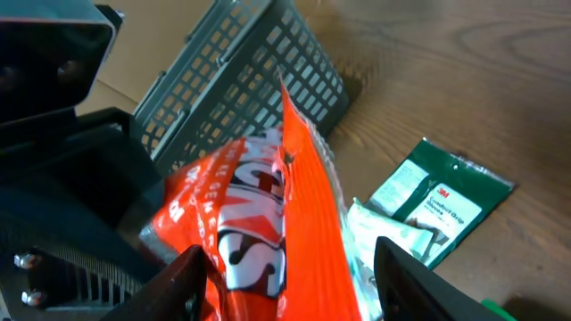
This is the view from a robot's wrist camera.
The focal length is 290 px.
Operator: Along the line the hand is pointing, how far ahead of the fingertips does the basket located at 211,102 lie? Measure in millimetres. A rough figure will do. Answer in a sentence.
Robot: Looking down the gripper's axis, the fingertips are behind the basket located at 211,102 by 345 mm.
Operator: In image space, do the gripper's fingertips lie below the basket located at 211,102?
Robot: Yes.
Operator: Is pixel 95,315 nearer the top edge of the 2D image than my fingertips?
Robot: No.
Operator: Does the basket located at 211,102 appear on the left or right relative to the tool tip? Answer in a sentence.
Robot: The basket located at 211,102 lies to the gripper's left.
